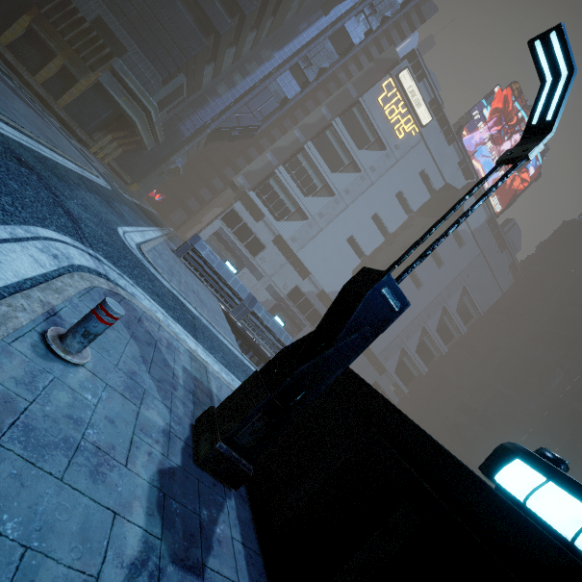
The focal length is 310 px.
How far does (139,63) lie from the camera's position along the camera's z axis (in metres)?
24.0

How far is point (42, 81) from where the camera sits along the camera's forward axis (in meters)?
22.4

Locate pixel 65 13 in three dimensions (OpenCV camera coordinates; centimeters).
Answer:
(-1588, -1955, 2129)

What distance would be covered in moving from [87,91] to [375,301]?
99.1 ft

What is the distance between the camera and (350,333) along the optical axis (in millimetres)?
3673

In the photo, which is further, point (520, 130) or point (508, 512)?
point (520, 130)

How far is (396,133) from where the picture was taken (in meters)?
51.2

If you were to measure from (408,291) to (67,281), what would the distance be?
2359 inches

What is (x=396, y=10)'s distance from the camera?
42.4m

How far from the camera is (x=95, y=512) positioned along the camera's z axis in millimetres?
1930

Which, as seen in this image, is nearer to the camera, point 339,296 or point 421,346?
point 339,296

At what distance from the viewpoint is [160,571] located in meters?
1.99

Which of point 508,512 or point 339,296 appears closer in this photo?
point 508,512

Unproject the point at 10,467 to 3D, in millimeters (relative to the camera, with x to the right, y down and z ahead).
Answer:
(-1562, 977, 1705)

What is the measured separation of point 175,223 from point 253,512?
192ft

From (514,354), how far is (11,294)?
78.1m

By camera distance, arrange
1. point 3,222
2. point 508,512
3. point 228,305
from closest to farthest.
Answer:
point 508,512 → point 3,222 → point 228,305

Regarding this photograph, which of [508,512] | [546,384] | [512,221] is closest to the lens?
[508,512]

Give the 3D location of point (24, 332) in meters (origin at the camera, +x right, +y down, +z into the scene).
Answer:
(-2.28, 0.35, 2.61)

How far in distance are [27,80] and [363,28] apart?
133 ft

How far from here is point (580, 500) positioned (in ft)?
6.91

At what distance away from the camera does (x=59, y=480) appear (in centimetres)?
188

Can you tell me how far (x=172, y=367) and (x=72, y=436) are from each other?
260cm
